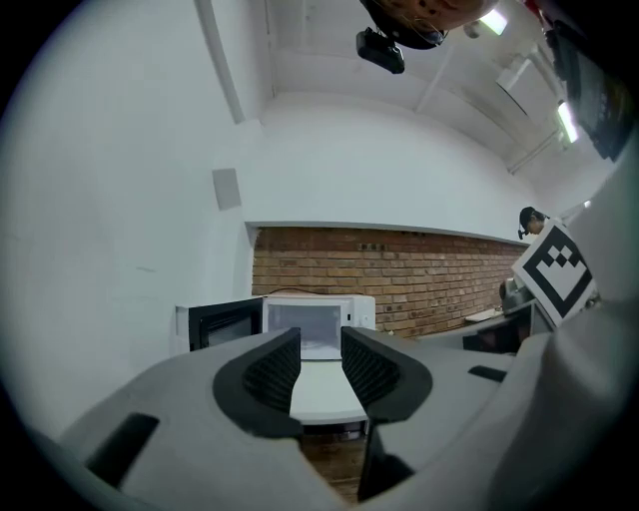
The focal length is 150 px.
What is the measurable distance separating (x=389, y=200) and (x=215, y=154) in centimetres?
109.6

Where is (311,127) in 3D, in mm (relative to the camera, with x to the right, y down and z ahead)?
(-74, -1044, 1014)

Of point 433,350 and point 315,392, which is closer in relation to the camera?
point 433,350

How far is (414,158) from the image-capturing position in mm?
1013

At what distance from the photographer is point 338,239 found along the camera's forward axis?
99.4 cm

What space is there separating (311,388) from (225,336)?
0.944 feet

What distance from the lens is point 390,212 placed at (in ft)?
2.912

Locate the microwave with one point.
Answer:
(319, 326)

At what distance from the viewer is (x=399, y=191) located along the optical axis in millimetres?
921

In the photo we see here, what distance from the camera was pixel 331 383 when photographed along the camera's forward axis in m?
0.377

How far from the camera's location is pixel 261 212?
0.837 meters

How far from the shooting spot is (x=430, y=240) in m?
1.038

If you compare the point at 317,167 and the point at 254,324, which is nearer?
the point at 254,324

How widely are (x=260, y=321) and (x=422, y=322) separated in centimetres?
105.1

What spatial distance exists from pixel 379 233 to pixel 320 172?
580 mm

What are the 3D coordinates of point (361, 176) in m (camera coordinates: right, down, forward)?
(0.280, -0.526, 0.923)

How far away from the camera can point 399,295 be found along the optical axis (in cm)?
92.9

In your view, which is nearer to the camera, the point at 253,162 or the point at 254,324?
the point at 254,324
